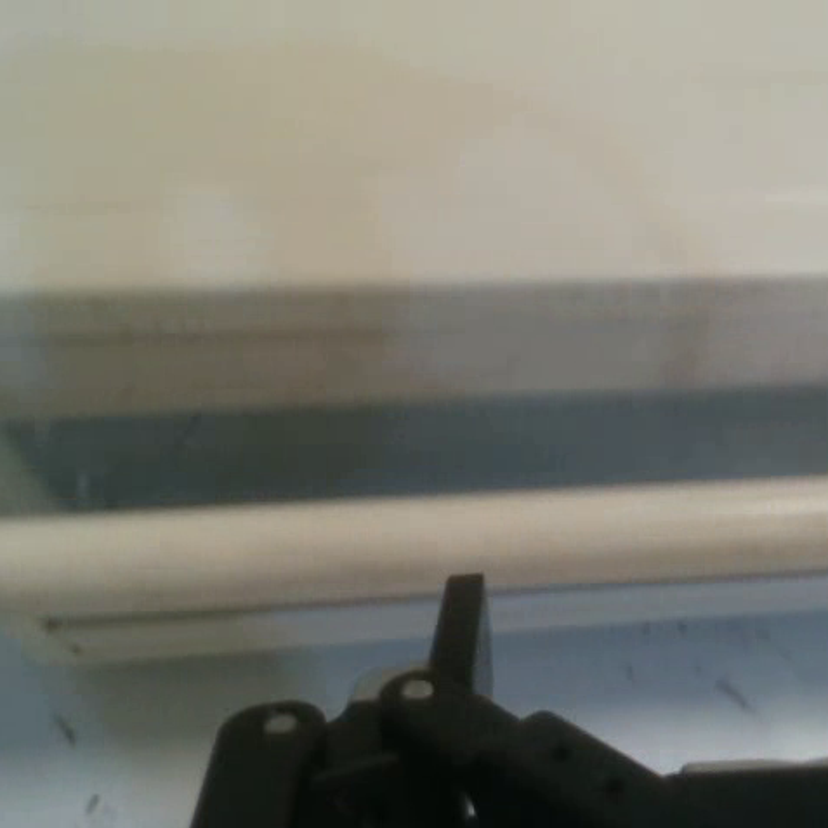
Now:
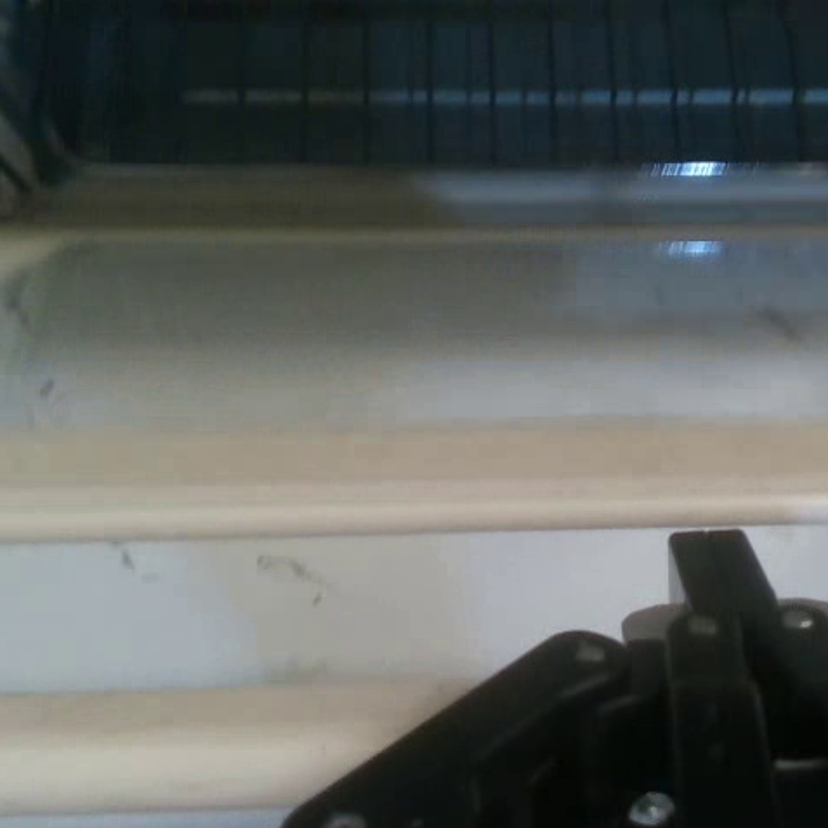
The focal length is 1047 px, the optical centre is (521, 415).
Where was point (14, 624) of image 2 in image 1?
out of view
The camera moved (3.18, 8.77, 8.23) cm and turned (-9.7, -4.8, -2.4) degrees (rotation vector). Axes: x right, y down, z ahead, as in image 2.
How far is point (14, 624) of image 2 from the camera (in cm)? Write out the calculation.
In image 1: out of view, so can't triangulate
Depth ≈ 37.4 cm
